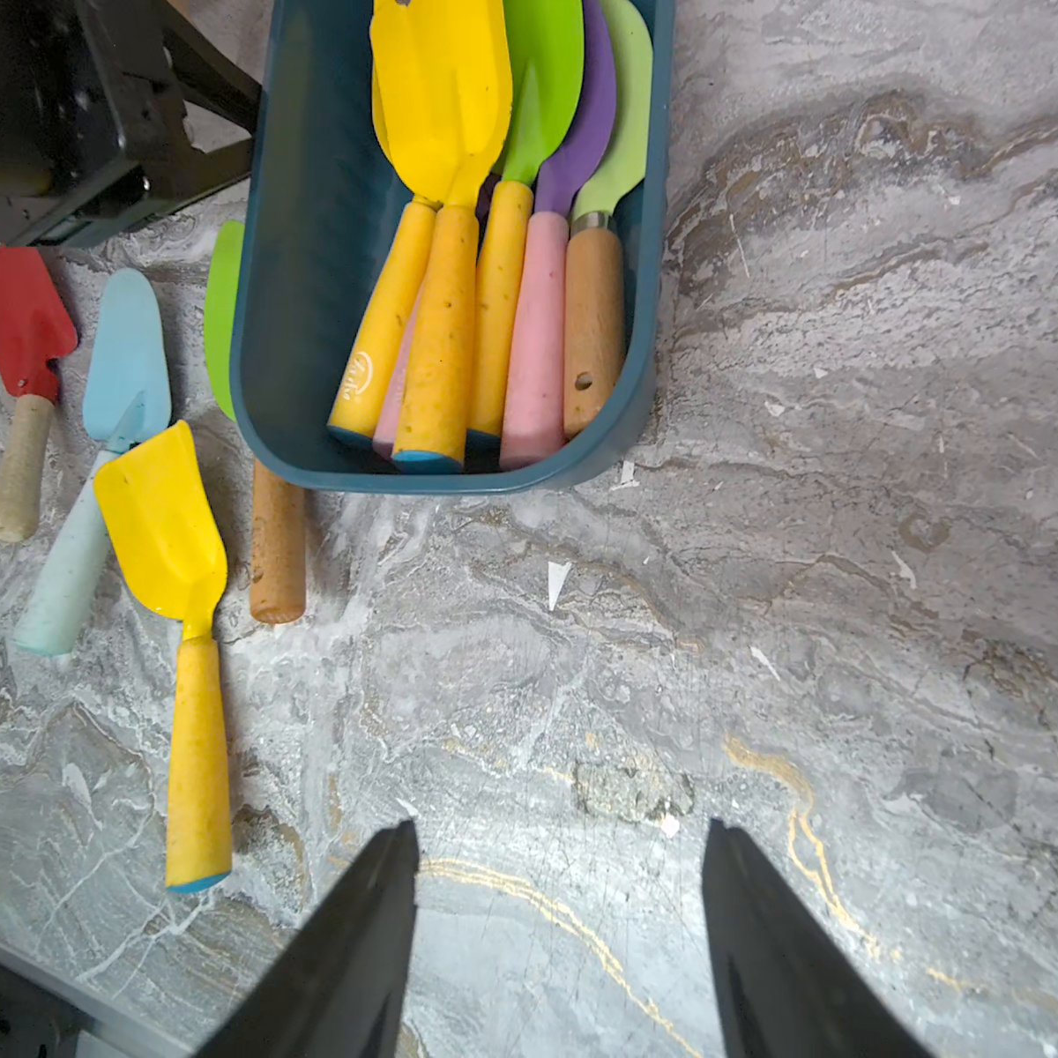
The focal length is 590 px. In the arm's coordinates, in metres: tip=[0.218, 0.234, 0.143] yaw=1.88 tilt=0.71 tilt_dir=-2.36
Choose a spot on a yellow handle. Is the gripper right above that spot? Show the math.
Yellow handle: pixel (202, 843)
Going straight down, the gripper lands at: (697, 726)
Gap right in the picture ~ -0.209 m
Gap up in the picture ~ -0.055 m
Picture right, in the arm's axes = (cos(yaw), sin(yaw)) = (cos(1.88), sin(1.88)) = (-0.304, 0.953)
Picture up, in the arm's axes = (-sin(yaw), cos(yaw)) = (-0.953, -0.304)
Move = gap right * picture right + gap up * picture up = -0.209 * (-0.304, 0.953) + (-0.055) * (-0.953, -0.304) = (0.116, -0.182) m
Goal = tip + move = (0.218, 0.234) + (0.116, -0.182) = (0.334, 0.052) m
Distance to move = sqrt(0.116**2 + (-0.182)**2) = 0.216 m
Lined up (within 0.02 m)? 0.216 >= 0.02, so no
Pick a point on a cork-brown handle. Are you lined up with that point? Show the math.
Cork-brown handle: pixel (595, 248)
Going straight down, the gripper lands at: (697, 726)
Gap right in the picture ~ -0.026 m
Gap up in the picture ~ 0.159 m
Picture right, in the arm's axes = (cos(yaw), sin(yaw)) = (cos(1.88), sin(1.88)) = (-0.304, 0.953)
Picture up, in the arm's axes = (-sin(yaw), cos(yaw)) = (-0.953, -0.304)
Move = gap right * picture right + gap up * picture up = -0.026 * (-0.304, 0.953) + 0.159 * (-0.953, -0.304) = (-0.144, -0.073) m
Goal = tip + move = (0.218, 0.234) + (-0.144, -0.073) = (0.074, 0.161) m
Distance to move = sqrt((-0.144)**2 + (-0.073)**2) = 0.161 m
Lined up (within 0.02 m)? 0.161 >= 0.02, so no
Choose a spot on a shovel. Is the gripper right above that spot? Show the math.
Shovel: pixel (149, 487)
Going straight down, the gripper lands at: (697, 726)
Gap right in the picture ~ -0.267 m
Gap up in the picture ~ 0.096 m
Picture right, in the arm's axes = (cos(yaw), sin(yaw)) = (cos(1.88), sin(1.88)) = (-0.304, 0.953)
Picture up, in the arm's axes = (-sin(yaw), cos(yaw)) = (-0.953, -0.304)
Move = gap right * picture right + gap up * picture up = -0.267 * (-0.304, 0.953) + 0.096 * (-0.953, -0.304) = (-0.010, -0.284) m
Goal = tip + move = (0.218, 0.234) + (-0.010, -0.284) = (0.208, -0.050) m
Distance to move = sqrt((-0.010)**2 + (-0.284)**2) = 0.284 m
Lined up (within 0.02 m)? 0.284 >= 0.02, so no
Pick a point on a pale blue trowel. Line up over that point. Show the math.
Pale blue trowel: pixel (125, 402)
Going straight down, the gripper lands at: (697, 726)
Gap right in the picture ~ -0.313 m
Gap up in the picture ~ 0.147 m
Picture right, in the arm's axes = (cos(yaw), sin(yaw)) = (cos(1.88), sin(1.88)) = (-0.304, 0.953)
Picture up, in the arm's axes = (-sin(yaw), cos(yaw)) = (-0.953, -0.304)
Move = gap right * picture right + gap up * picture up = -0.313 * (-0.304, 0.953) + 0.147 * (-0.953, -0.304) = (-0.045, -0.343) m
Goal = tip + move = (0.218, 0.234) + (-0.045, -0.343) = (0.173, -0.109) m
Distance to move = sqrt((-0.045)**2 + (-0.343)**2) = 0.346 m
Lined up to begin with (within 0.02 m)? 0.346 >= 0.02, so no
